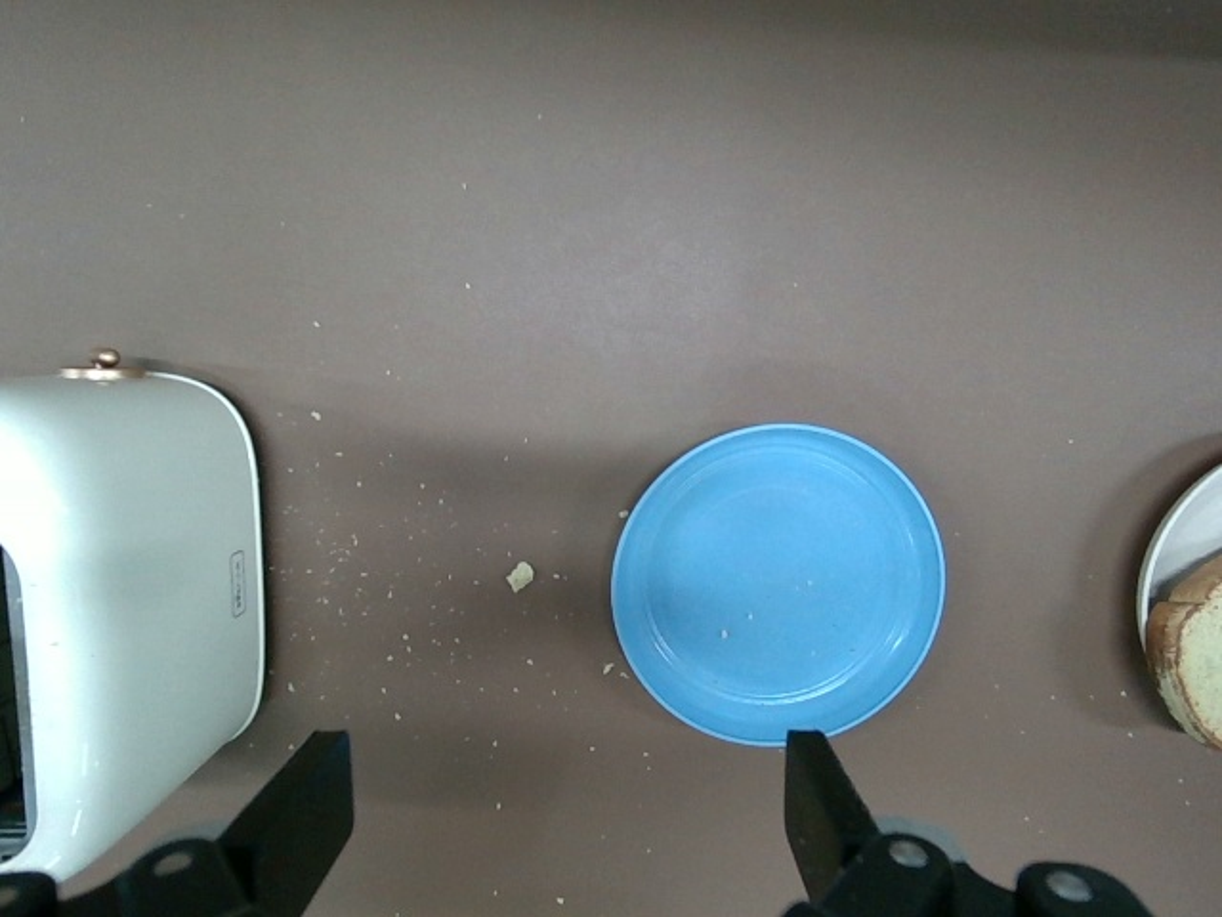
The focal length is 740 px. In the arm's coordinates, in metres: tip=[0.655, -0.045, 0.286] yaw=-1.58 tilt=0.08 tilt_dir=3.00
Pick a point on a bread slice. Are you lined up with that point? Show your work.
Bread slice: pixel (1186, 621)
Spot straight below the gripper: (605, 489)
Gap right in the image: about 0.337 m
Gap up in the image: about -0.075 m
Image right, in the arm's axes = (cos(yaw), sin(yaw)) = (cos(-1.58), sin(-1.58)) = (-0.009, -1.000)
Image up, in the arm's axes = (-sin(yaw), cos(yaw)) = (1.000, -0.009)
Move = gap right * image right + gap up * image up = 0.337 * (-0.009, -1.000) + (-0.075) * (1.000, -0.009) = (-0.078, -0.336) m
New position = tip + move = (0.655, -0.045) + (-0.078, -0.336) = (0.577, -0.381) m
Distance to move = sqrt((-0.078)^2 + (-0.336)^2) = 0.345 m
Lined up (within 0.02 m)? 0.345 >= 0.02, so no
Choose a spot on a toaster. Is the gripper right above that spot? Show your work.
Toaster: pixel (128, 478)
Spot straight below the gripper: (605, 489)
Gap right in the image: about -0.208 m
Gap up in the image: about 0.032 m
Image right, in the arm's axes = (cos(yaw), sin(yaw)) = (cos(-1.58), sin(-1.58)) = (-0.009, -1.000)
Image up, in the arm's axes = (-sin(yaw), cos(yaw)) = (1.000, -0.009)
Move = gap right * image right + gap up * image up = -0.208 * (-0.009, -1.000) + 0.032 * (1.000, -0.009) = (0.034, 0.208) m
New position = tip + move = (0.655, -0.045) + (0.034, 0.208) = (0.689, 0.163) m
Distance to move = sqrt(0.034^2 + 0.208^2) = 0.211 m
Lined up (within 0.02 m)? 0.211 >= 0.02, so no
